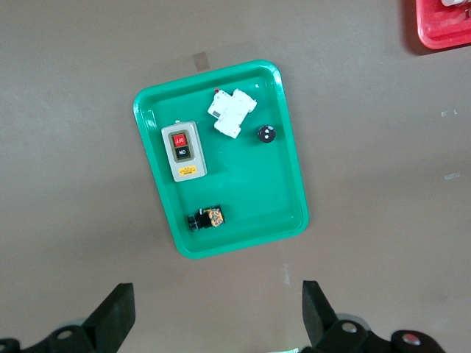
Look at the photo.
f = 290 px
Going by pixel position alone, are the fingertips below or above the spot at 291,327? above
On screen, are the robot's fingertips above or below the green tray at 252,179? below
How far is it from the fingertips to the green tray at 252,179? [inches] about 15.7 inches
